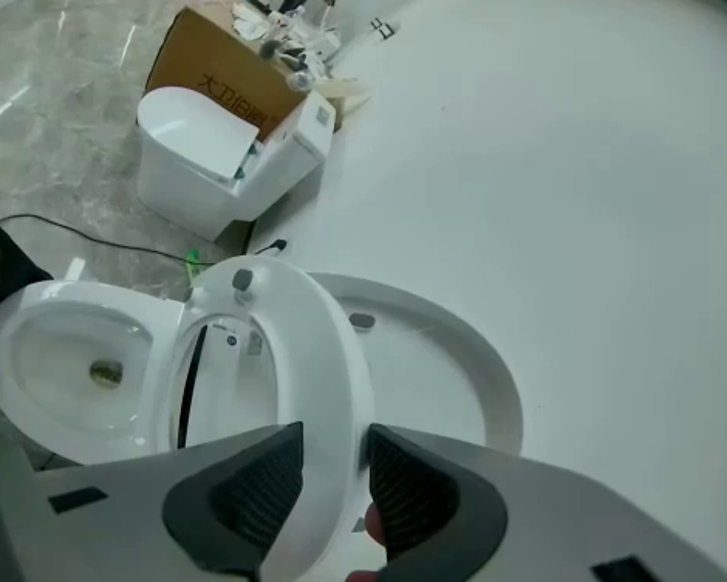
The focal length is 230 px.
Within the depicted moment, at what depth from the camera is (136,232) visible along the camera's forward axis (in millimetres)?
700

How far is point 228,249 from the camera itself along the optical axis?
1050 millimetres

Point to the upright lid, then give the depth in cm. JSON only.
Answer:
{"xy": [464, 372], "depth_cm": 24.2}

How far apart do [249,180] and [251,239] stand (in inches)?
16.98

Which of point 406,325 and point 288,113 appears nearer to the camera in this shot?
point 406,325

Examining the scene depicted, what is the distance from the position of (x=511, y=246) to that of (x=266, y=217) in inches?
40.81

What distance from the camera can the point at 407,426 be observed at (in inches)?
9.50

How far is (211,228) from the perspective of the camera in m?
0.888

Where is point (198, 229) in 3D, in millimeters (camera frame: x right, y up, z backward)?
(-730, 292, -893)

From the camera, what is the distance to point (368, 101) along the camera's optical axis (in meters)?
0.903

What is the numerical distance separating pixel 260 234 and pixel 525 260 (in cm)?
102.0

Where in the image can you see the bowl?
(61,366)

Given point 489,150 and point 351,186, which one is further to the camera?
point 351,186

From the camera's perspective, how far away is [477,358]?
0.233m

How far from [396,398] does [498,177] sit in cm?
40.5

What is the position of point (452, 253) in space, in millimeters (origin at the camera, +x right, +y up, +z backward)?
(145, 63, -374)

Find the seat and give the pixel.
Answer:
(308,372)

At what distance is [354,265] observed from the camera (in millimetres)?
509

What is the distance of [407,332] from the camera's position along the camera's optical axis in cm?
29.0

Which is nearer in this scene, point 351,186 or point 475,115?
point 475,115
